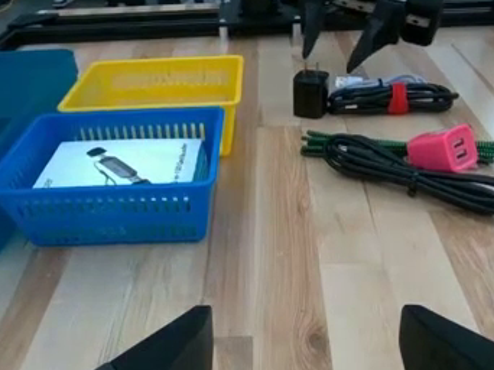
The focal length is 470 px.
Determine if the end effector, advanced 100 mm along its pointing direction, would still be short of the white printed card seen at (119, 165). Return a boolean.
true
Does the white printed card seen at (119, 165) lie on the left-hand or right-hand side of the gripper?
left
